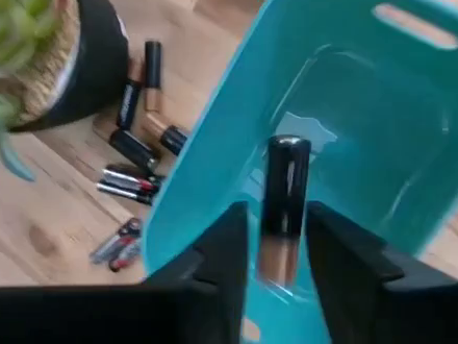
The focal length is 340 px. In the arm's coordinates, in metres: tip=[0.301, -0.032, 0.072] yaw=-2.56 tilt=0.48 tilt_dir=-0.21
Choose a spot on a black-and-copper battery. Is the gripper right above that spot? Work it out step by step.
Black-and-copper battery: pixel (285, 203)
Spot straight below the gripper: (280, 215)
Gap right in the image ≈ 0.003 m
Gap up in the image ≈ 0.005 m
Image right, in the arm's axes = (cos(yaw), sin(yaw)) = (cos(-2.56), sin(-2.56)) = (-0.836, -0.549)
Image up, in the arm's axes = (-sin(yaw), cos(yaw)) = (0.549, -0.836)
Move = gap right · image right + gap up · image up = 0.003 · (-0.836, -0.549) + 0.005 · (0.549, -0.836) = (0.000, -0.006) m
Target = tip + move = (0.301, -0.032) + (0.000, -0.006) = (0.301, -0.038) m
Length of the move = √(0.000² + (-0.006)²) = 0.006 m
Lined up (within 0.02 m)? 0.006 < 0.02, so yes
